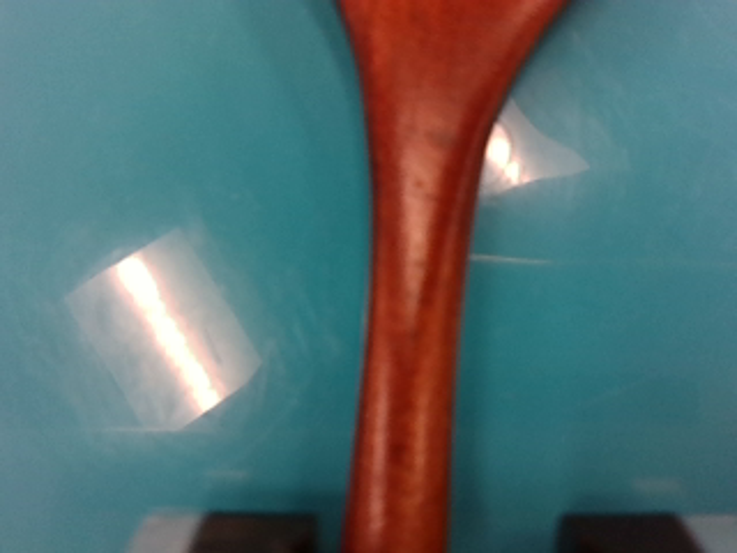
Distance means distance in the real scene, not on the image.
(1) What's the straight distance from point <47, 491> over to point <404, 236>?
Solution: About 44 millimetres apart.
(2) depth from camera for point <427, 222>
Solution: About 65 millimetres.
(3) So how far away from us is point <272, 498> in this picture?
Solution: The camera is 69 millimetres from point <272, 498>.
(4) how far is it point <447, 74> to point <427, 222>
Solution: I get 14 millimetres.
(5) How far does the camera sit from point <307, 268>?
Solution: That's 72 millimetres.
